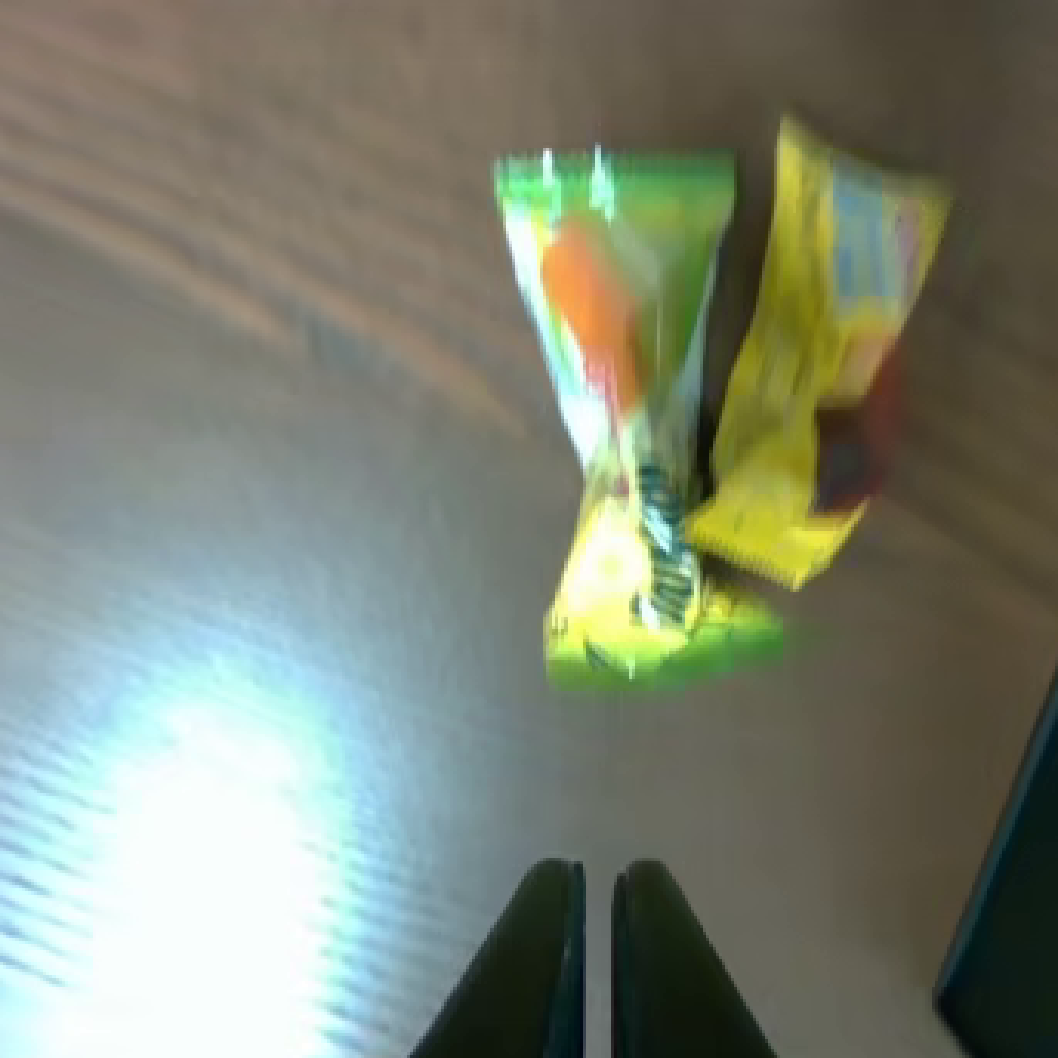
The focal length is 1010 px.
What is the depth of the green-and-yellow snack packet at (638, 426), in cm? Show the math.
Real size ≈ 12.6 cm
Edge pixels: (611, 155), (664, 683)
Apparent size = sqrt((664 - 611)^2 + (683 - 155)^2) = 531 px
Distance = focal length * real size / apparent size = 1010 * 12.6 / 531 = 24.0 cm
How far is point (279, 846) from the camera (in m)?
0.259
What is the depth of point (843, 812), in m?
0.272
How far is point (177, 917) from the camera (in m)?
0.258
